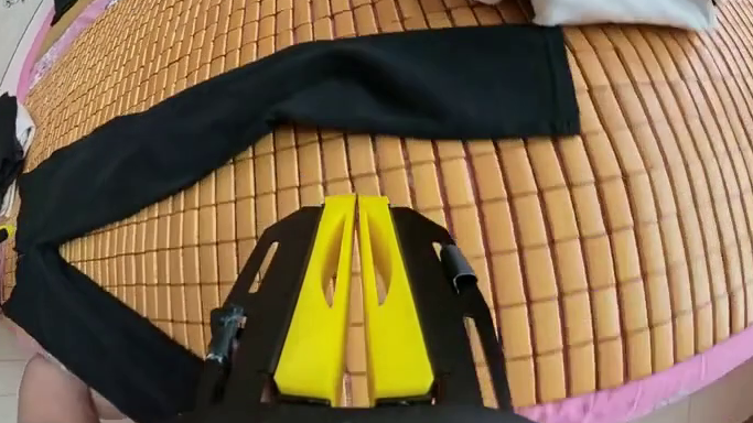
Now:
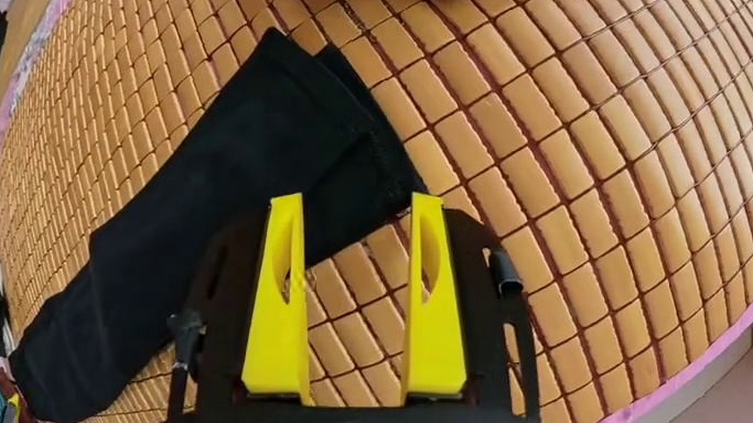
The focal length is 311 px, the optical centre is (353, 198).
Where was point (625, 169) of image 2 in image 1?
[622, 182]
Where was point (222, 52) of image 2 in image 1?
[344, 15]
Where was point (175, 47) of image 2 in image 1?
[304, 0]
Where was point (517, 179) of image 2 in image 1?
[538, 161]
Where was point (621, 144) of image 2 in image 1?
[622, 164]
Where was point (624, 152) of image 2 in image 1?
[623, 170]
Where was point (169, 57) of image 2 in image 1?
[296, 5]
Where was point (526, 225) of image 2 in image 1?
[537, 197]
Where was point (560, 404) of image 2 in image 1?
[531, 372]
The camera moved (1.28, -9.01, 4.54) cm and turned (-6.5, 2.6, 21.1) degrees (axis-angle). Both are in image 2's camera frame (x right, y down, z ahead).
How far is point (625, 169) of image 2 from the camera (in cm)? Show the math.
Same point in image 1: (622, 182)
Lens distortion: too large to triangulate
Depth by eye ≈ 14.8 cm
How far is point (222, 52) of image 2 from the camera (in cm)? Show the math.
Same point in image 1: (344, 15)
Lens distortion: too large to triangulate
Depth by eye ≈ 24.2 cm
